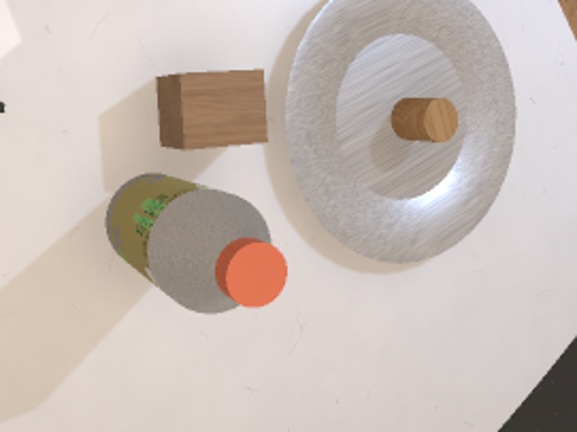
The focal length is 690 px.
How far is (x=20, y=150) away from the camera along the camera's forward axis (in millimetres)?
400

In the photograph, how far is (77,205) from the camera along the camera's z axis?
42.2 cm

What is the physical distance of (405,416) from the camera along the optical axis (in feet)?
1.894

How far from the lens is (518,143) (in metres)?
0.594

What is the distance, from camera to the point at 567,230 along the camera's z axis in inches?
25.30
